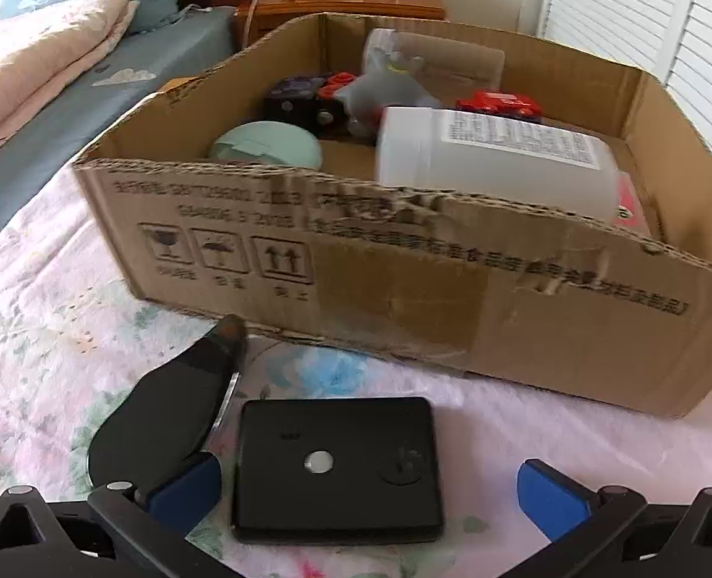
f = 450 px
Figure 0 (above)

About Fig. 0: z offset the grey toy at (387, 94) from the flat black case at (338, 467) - 0.091 meters.
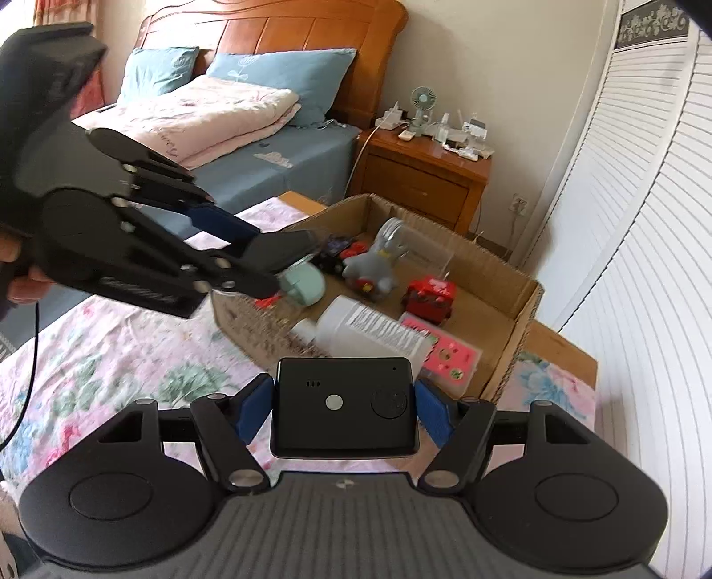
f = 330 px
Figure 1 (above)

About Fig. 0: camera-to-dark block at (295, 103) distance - 0.252 meters.
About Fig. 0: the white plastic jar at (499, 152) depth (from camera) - 0.141 meters.
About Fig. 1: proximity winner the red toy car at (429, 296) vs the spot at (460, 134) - The red toy car at (429, 296).
